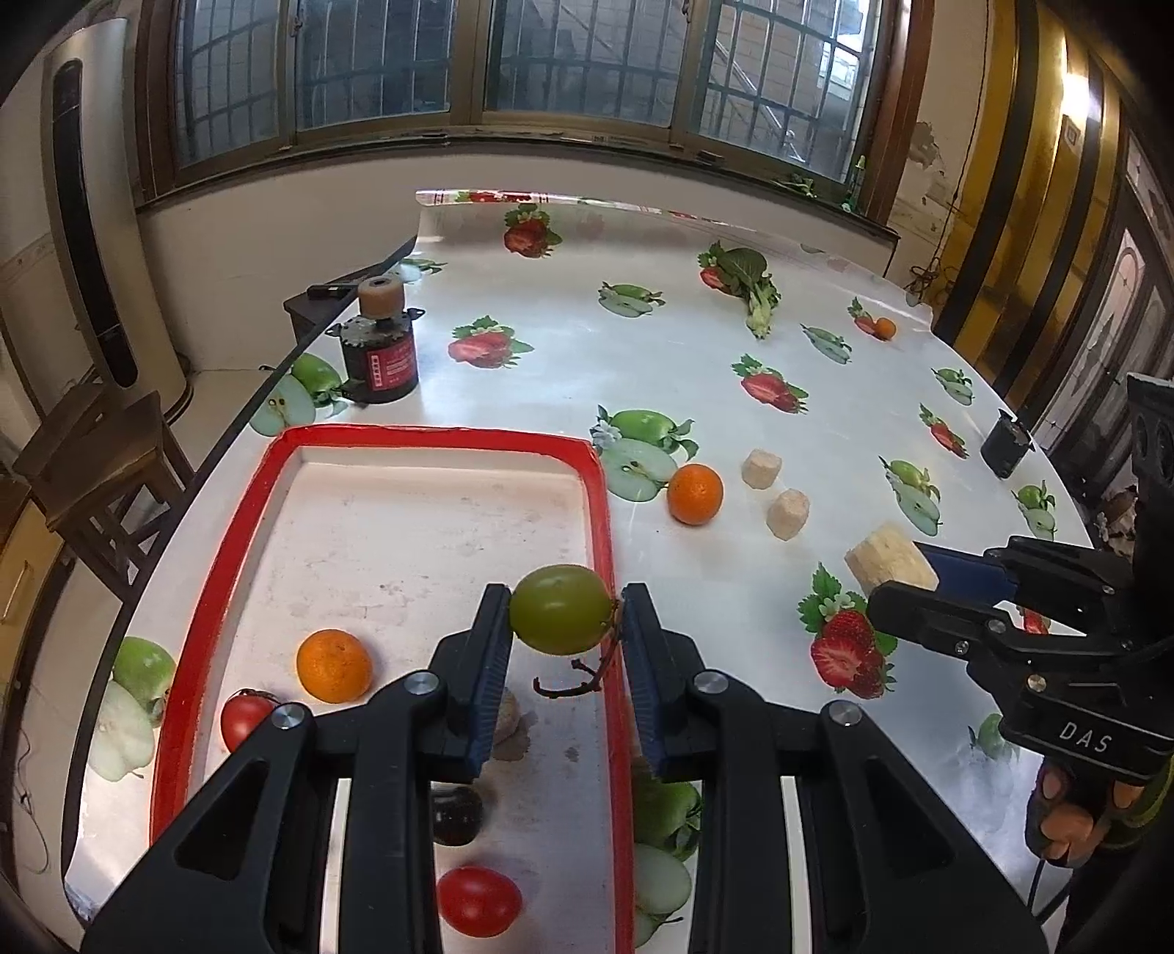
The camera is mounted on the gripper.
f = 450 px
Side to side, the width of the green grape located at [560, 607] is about 27 millimetres.
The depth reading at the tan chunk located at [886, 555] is 128 millimetres.
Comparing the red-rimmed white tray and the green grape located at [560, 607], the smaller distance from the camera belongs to the green grape.
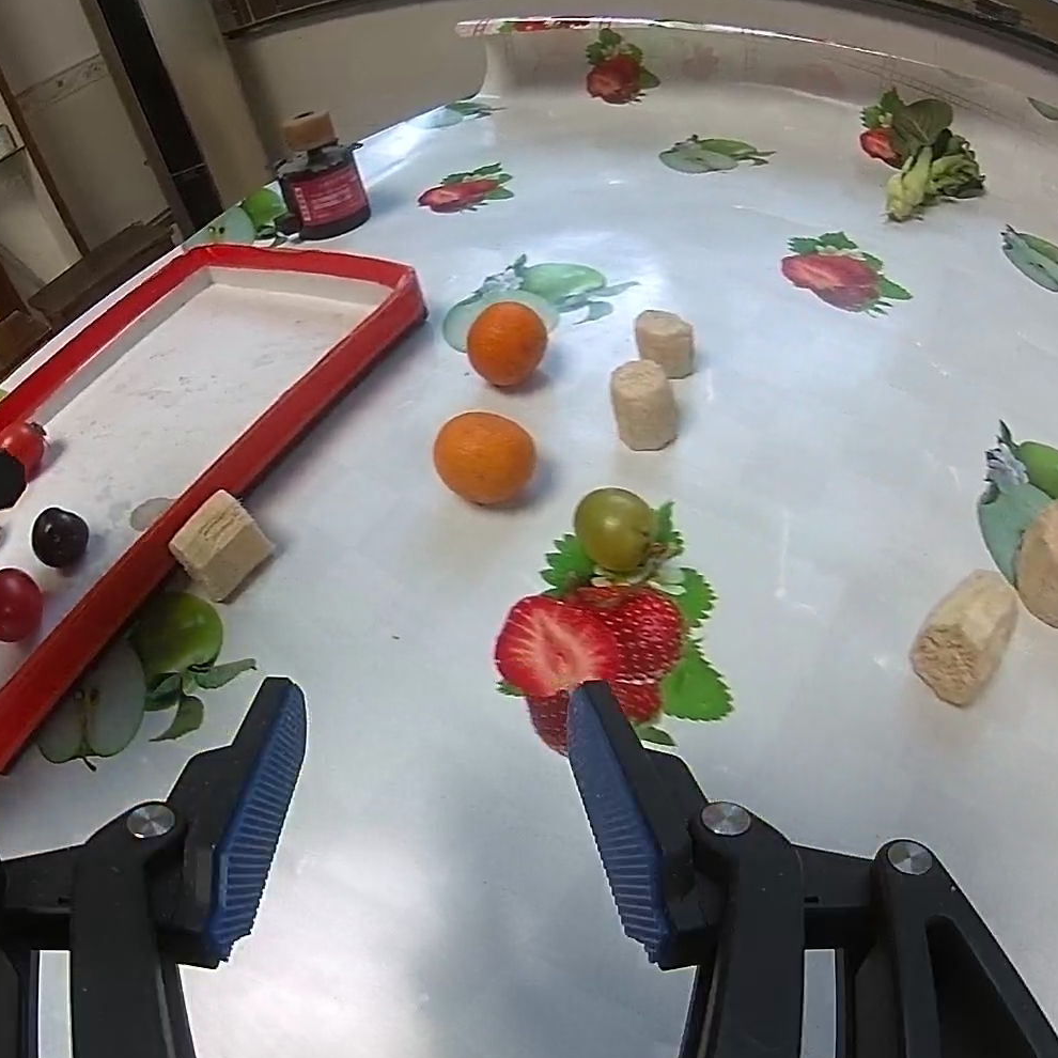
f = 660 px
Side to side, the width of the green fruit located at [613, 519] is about 26 millimetres.
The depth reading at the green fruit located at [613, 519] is 200 millimetres.
